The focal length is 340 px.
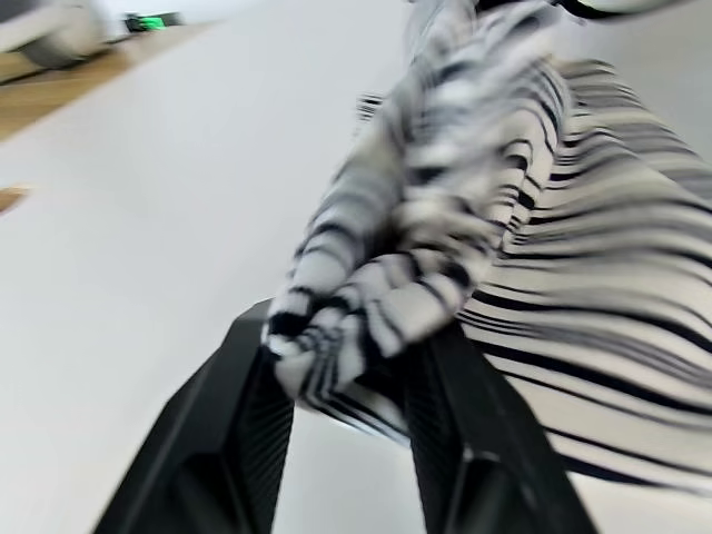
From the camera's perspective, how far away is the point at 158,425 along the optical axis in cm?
6.0

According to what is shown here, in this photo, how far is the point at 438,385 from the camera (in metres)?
0.059

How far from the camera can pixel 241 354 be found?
0.065 meters

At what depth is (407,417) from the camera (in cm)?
7.0

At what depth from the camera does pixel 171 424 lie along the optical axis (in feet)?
0.195

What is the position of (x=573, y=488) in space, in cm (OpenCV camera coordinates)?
(3.4, 3.2, 5.4)

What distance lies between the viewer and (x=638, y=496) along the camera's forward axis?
0.261 feet

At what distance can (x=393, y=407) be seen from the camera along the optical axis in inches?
3.08

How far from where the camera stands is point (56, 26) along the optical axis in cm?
45.9

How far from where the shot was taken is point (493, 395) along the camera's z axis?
0.060m
